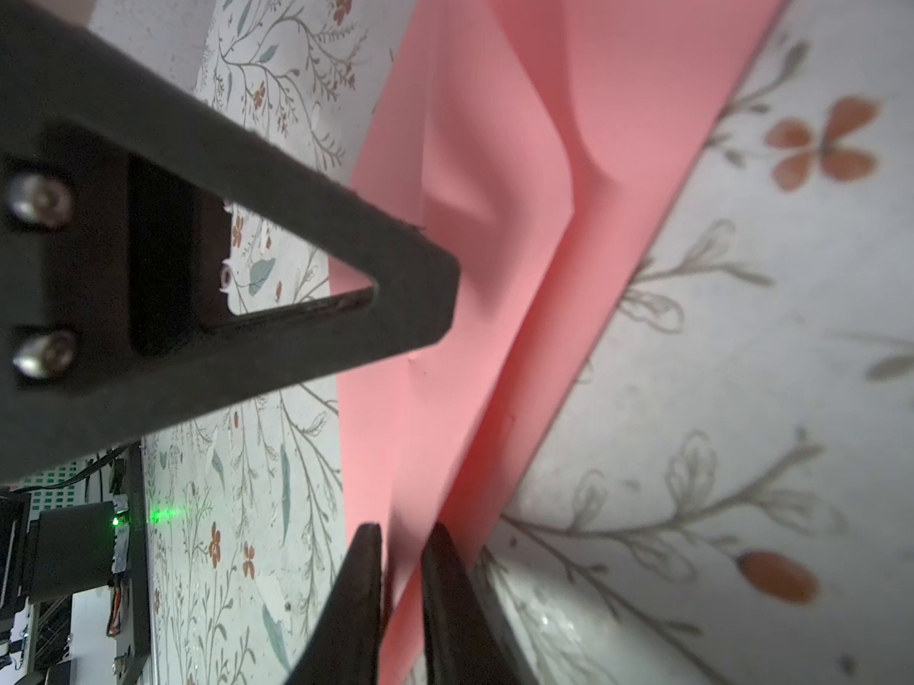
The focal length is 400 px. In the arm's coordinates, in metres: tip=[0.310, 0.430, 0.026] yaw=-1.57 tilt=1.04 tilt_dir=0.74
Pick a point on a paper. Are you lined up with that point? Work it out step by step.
Paper: pixel (579, 72)
Spot straight below the gripper: (407, 544)
Gap right in the image ≈ 0.053 m
Gap up in the image ≈ 0.086 m
Image right, in the arm's axes = (cos(yaw), sin(yaw)) = (cos(-1.57), sin(-1.57)) = (0.001, -1.000)
Image up, in the arm's axes = (-sin(yaw), cos(yaw)) = (1.000, 0.001)
Move = gap right × image right + gap up × image up = 0.053 × (0.001, -1.000) + 0.086 × (1.000, 0.001) = (0.086, -0.053) m
Goal = tip + move = (0.310, 0.430) + (0.086, -0.053) = (0.396, 0.377) m
Distance to move = √(0.086² + (-0.053)²) = 0.101 m
Lined up (within 0.02 m)? 0.101 ≥ 0.02, so no
